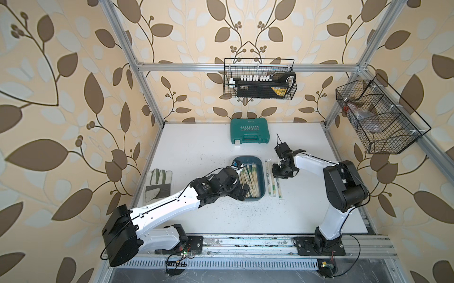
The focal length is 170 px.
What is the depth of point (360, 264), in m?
0.712
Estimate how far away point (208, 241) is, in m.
0.769
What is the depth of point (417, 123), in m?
0.651
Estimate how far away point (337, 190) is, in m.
0.496
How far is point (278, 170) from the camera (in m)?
0.865
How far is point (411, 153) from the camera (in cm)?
68.0
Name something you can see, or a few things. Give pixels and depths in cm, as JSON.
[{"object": "plastic bag in basket", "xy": [367, 120], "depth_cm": 71.2}, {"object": "green tool case", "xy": [243, 130], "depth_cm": 111.7}, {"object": "aluminium base rail", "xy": [229, 247], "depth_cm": 76.6}, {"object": "grey work glove", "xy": [158, 185], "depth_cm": 93.4}]
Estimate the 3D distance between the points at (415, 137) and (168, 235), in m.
0.935
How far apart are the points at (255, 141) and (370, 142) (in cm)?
59.0
